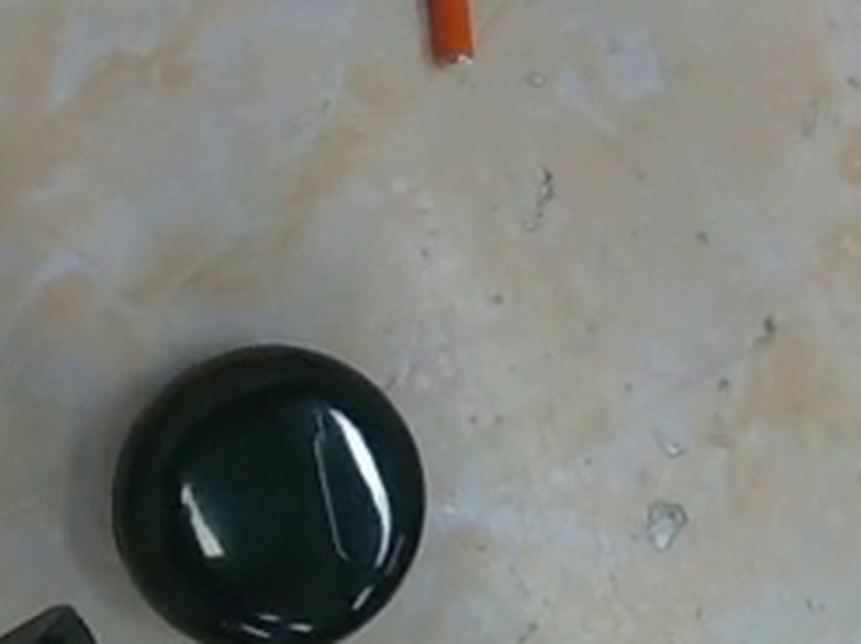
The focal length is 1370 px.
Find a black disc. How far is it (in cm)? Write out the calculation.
Location: (271, 502)
Endpoints: (199, 639), (339, 361)
Size in pixels = sqrt((339 - 199)^2 + (639 - 361)^2) = 311 px
Physical size: about 4.8 cm
Depth = focal length * physical size / size in pixels = 1370 * 4.8 / 311 = 21.1 cm
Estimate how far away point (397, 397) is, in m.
0.24
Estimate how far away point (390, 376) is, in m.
0.24
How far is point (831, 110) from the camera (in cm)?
27.1
